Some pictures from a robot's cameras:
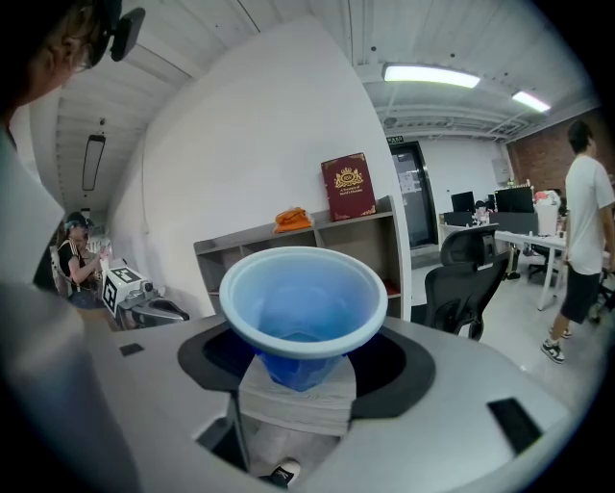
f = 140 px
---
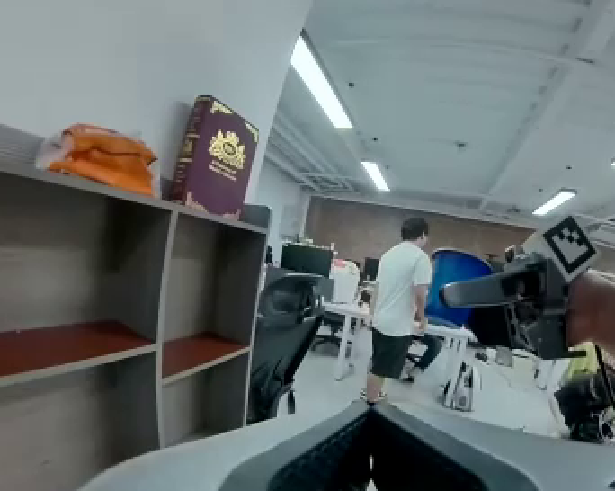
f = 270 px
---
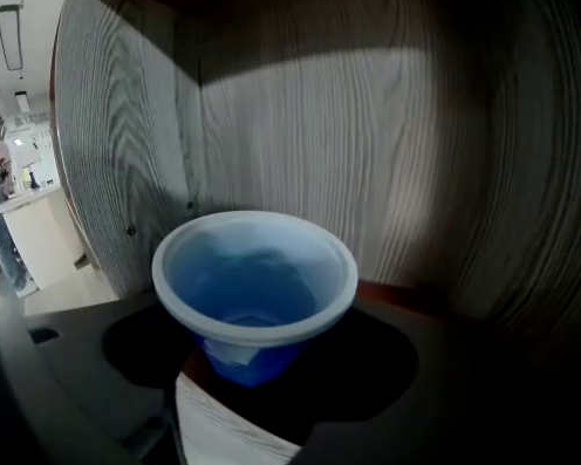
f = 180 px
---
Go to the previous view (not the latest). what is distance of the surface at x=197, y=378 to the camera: The depth is 645 millimetres.
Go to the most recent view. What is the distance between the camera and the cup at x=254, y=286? Around 104 millimetres.
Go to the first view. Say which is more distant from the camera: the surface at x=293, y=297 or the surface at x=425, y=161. the surface at x=425, y=161
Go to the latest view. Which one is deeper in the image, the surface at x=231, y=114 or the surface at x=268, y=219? the surface at x=231, y=114
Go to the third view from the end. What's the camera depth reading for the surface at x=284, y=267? About 89 millimetres.
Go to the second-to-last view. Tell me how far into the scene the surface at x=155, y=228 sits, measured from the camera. Roughly 415 millimetres.
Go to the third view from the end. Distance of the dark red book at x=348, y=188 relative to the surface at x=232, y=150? roughly 623 millimetres
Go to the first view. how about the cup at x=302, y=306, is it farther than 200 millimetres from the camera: no
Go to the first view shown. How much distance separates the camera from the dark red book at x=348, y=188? 477 millimetres.
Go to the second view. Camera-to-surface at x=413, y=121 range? Looks like 2744 millimetres.
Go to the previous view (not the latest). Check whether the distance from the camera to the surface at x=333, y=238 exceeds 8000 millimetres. no
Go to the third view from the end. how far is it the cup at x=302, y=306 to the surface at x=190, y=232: ~1013 millimetres
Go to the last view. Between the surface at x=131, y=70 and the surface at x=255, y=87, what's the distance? It comes to 106 millimetres.
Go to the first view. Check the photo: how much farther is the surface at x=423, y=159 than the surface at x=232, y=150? Approximately 1709 millimetres.
